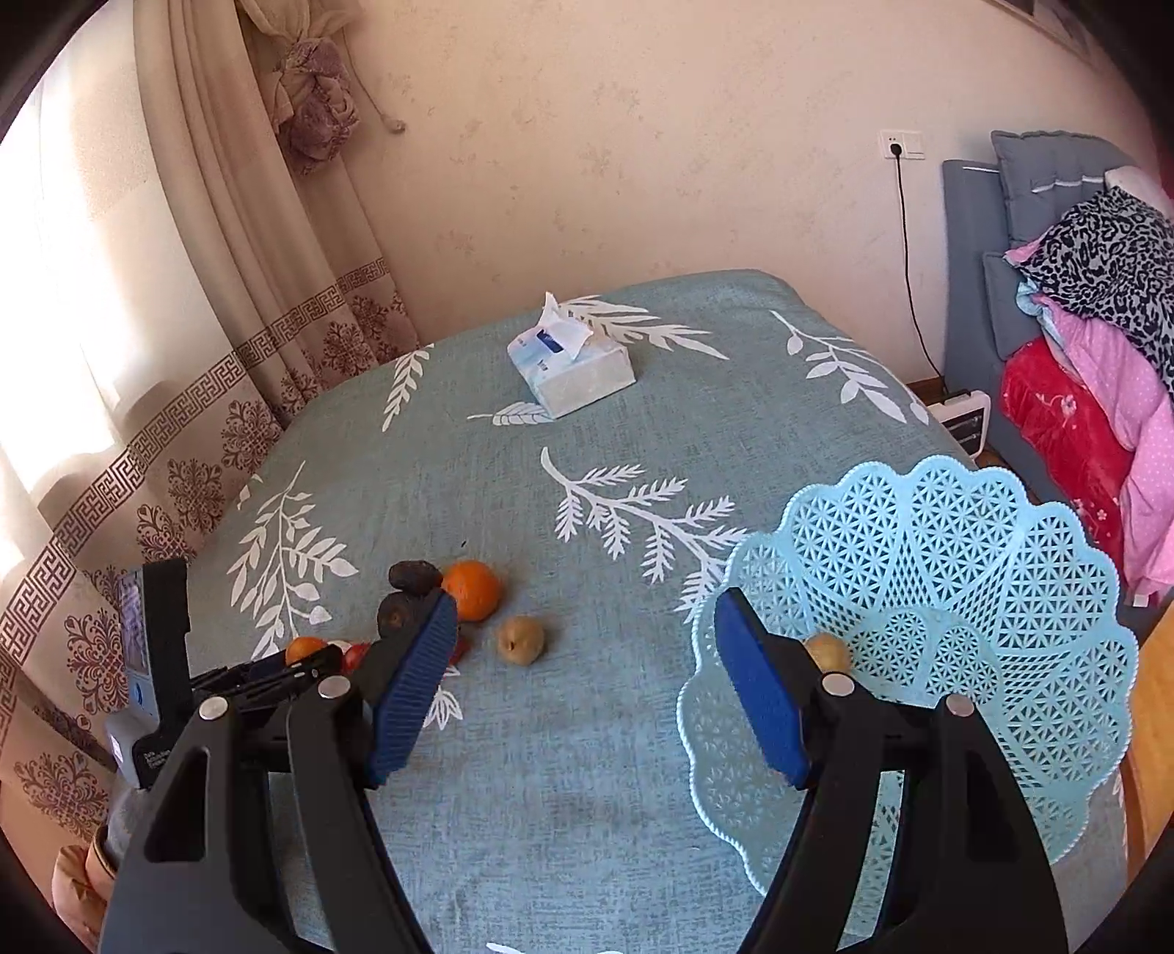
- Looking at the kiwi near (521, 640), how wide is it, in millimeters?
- 29 mm
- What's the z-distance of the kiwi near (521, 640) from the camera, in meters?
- 0.237 m
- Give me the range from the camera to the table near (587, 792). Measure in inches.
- 7.1 in
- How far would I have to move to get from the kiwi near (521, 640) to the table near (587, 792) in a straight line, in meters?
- 0.092 m
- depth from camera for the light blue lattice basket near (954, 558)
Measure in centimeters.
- 17.8 cm
